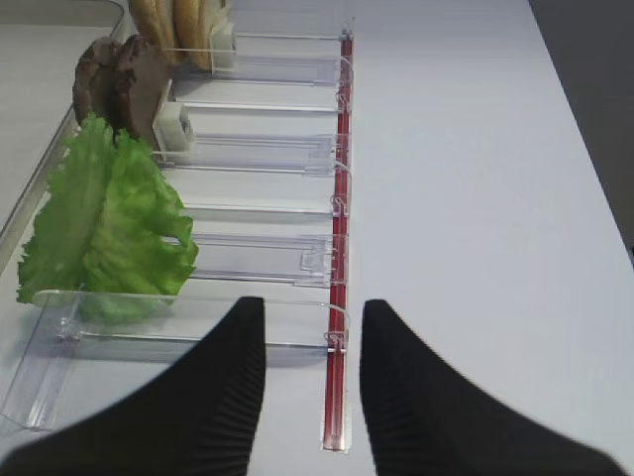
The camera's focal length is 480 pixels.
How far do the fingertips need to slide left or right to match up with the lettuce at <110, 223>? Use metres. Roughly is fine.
About 0.12 metres left, I think.
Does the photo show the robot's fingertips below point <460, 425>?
No.
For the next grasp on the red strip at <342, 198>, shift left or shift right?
I'd say right.
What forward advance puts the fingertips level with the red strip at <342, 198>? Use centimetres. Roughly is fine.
Looks like 25 centimetres.
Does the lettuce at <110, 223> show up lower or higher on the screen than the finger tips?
The lettuce at <110, 223> is higher in the image.
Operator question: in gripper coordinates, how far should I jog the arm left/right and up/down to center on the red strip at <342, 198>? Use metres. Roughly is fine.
Go 0.02 metres right and 0.05 metres down.
